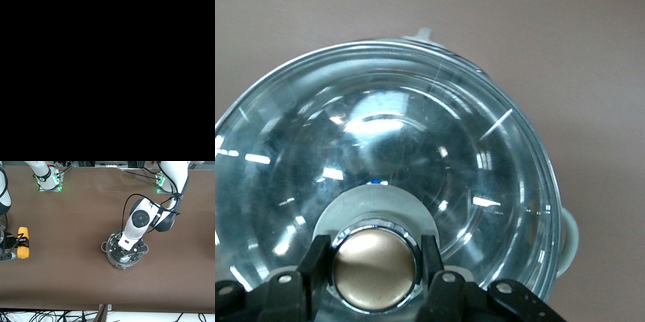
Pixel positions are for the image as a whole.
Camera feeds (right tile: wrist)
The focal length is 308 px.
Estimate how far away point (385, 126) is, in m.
0.211
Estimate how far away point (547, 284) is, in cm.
20.2
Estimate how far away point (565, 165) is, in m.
0.355
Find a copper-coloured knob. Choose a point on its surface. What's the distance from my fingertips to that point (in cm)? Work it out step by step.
Where the fingertips would meet: pixel (375, 251), depth ≈ 16.4 cm
Copper-coloured knob: pixel (375, 271), depth ≈ 14.1 cm
Forward = object depth − fingertip depth = 14.1 − 16.4 = -2.3 cm
Right of the fingertips ≈ 0.2 cm
Down from the fingertips ≈ 0.1 cm
Straight-line distance = √(forward² + right² + down²) = √((-2.3)² + 0.2² + 0.1²) = 2.3 cm
